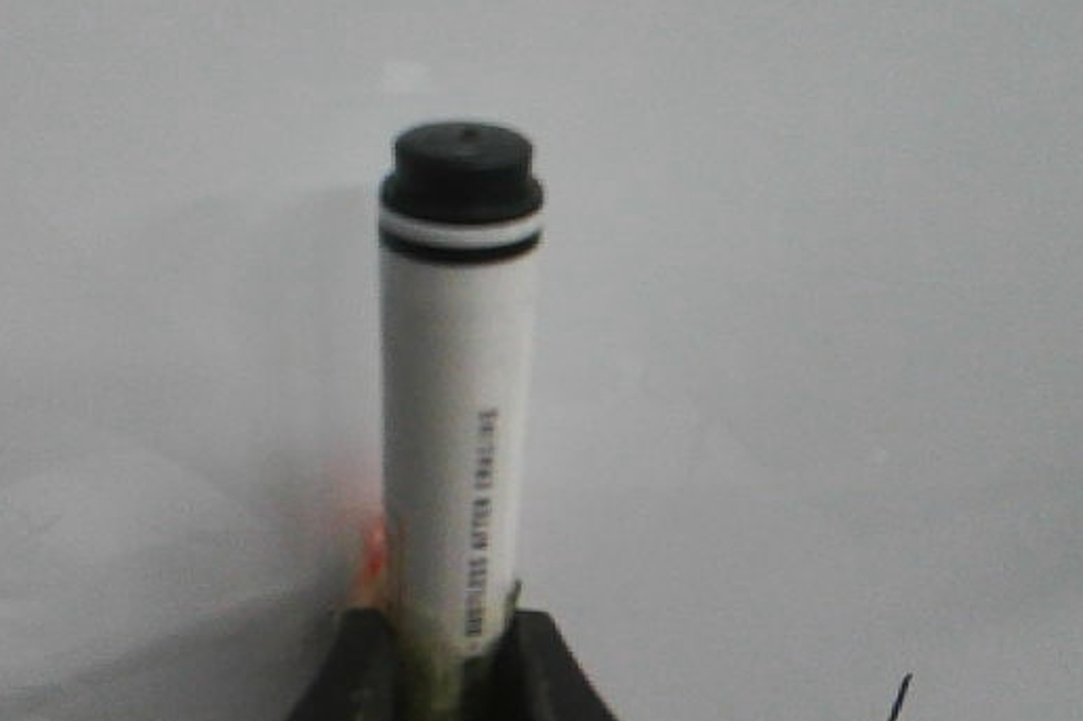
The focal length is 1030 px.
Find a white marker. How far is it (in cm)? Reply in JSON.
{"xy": [459, 221], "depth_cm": 8.2}
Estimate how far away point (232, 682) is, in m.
0.150
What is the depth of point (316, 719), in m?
0.088
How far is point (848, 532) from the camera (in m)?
0.187
